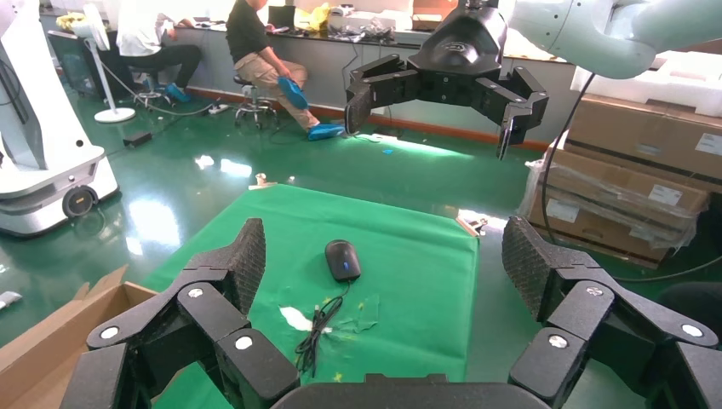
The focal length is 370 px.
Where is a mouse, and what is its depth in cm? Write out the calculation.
Pixel: (343, 260)
Endpoints: (328, 265), (357, 255)
Span in pixels = sqrt((357 - 328)**2 + (265 - 255)**2) = 31 px
Real span ~ 6.5 cm
Distance = focal length * real span / span in pixels = 370 * 6.5 / 31 = 77.6 cm
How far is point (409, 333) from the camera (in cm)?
63.3
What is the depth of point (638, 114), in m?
1.577
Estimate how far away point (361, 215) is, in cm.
92.6
